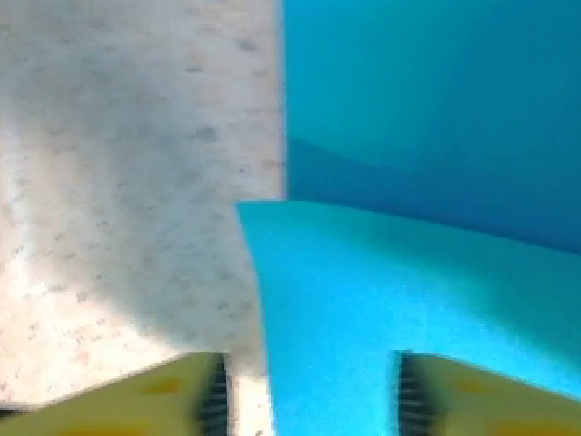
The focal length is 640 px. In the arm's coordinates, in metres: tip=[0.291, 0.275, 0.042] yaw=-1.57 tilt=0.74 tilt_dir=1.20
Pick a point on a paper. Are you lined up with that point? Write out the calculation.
Paper: at (359, 287)
Where the gripper would land if it went straight down: (436, 301)
Offset right in the image ≈ -0.018 m
Offset up in the image ≈ -0.002 m
Image right, in the arm's axes = (cos(yaw), sin(yaw)) = (cos(-1.57), sin(-1.57)) = (0.001, -1.000)
Image up, in the arm's axes = (-sin(yaw), cos(yaw)) = (1.000, 0.001)
Move = offset right × image right + offset up × image up = -0.018 × (0.001, -1.000) + (-0.002) × (1.000, 0.001) = (-0.002, 0.018) m
Target = tip + move = (0.291, 0.275) + (-0.002, 0.018) = (0.289, 0.293) m
Distance to move = √((-0.002)² + 0.018²) = 0.018 m
Lined up (within 0.02 m)? 0.018 < 0.02, so yes
